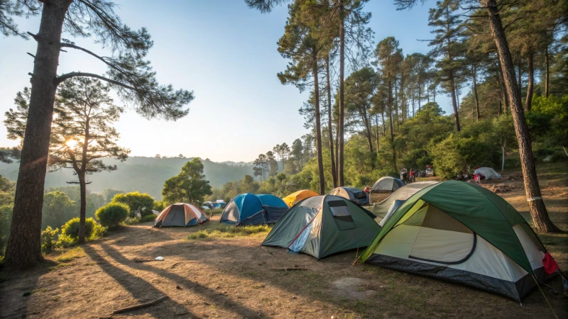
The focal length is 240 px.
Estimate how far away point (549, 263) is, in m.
3.680
